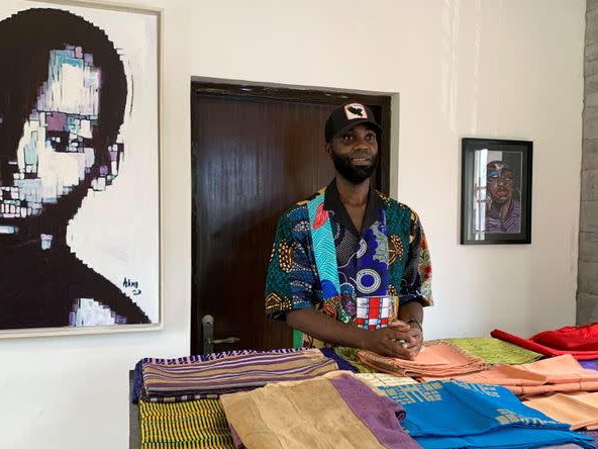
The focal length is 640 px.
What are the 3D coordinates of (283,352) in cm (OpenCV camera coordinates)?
(-4, 31, 157)

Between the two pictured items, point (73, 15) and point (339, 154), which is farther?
point (73, 15)

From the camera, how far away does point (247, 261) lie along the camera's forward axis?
2952mm

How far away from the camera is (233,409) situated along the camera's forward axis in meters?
1.11

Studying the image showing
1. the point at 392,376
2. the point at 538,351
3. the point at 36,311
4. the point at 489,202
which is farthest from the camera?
the point at 489,202

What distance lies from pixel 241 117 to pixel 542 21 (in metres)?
1.62

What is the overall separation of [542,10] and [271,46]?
4.76 feet

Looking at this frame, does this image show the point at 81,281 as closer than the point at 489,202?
Yes

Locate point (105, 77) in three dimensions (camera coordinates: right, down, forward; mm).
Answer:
(-738, -561, 2521)

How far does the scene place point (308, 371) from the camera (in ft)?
4.59

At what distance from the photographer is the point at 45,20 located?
2.46m

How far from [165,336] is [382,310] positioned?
1068mm

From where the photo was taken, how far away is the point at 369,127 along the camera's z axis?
6.90 feet

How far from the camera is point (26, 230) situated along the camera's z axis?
2441 millimetres

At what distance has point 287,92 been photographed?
2934 millimetres

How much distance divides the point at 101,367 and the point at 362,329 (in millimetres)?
1307

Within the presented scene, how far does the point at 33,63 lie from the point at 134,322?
3.41ft

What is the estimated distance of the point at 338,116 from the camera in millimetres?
2097

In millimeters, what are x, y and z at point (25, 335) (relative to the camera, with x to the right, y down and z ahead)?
(-1024, 417, 2460)

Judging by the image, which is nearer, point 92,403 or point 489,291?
point 92,403

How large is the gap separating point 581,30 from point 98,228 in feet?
8.45

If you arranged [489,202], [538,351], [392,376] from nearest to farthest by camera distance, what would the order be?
[392,376] < [538,351] < [489,202]

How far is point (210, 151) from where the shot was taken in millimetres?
2878
